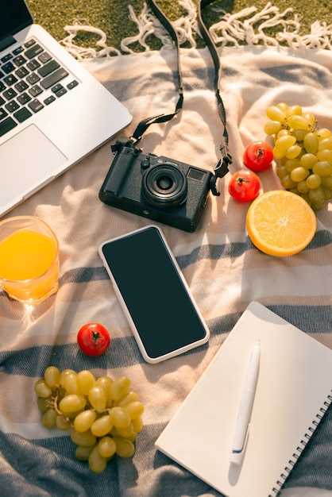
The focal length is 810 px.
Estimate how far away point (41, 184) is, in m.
0.913
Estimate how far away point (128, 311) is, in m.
0.880
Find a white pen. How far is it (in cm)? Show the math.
Position in the image: (245, 406)
Opposite edges: (234, 463), (258, 340)
Size in the image = √((258 - 234)² + (463 - 340)²) = 125 px
Actual size ≈ 13.1 cm
Distance = focal length · actual size / size in the image = 810 · 13.1 / 125 = 84.9 cm
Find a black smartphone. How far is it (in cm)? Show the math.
Position in the image: (154, 294)
Opposite edges: (125, 235), (181, 352)
Size in the image = √((181 - 125)² + (352 - 235)²) = 130 px
Actual size ≈ 14.3 cm
Distance = focal length · actual size / size in the image = 810 · 14.3 / 130 = 89.1 cm
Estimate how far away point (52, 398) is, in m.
0.843
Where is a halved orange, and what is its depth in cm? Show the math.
Position in the image: (280, 223)
Opposite edges: (247, 213), (314, 233)
Size in the image = √((314 - 247)² + (233 - 213)²) = 70 px
Actual size ≈ 7.8 cm
Distance = focal length · actual size / size in the image = 810 · 7.8 / 70 = 90.3 cm
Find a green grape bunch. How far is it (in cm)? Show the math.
Position in the image: (91, 413)
Opposite edges: (40, 378), (134, 445)
Size in the image = √((134 - 40)² + (445 - 378)²) = 115 px
Actual size ≈ 11.8 cm
Distance = focal length · actual size / size in the image = 810 · 11.8 / 115 = 83.1 cm
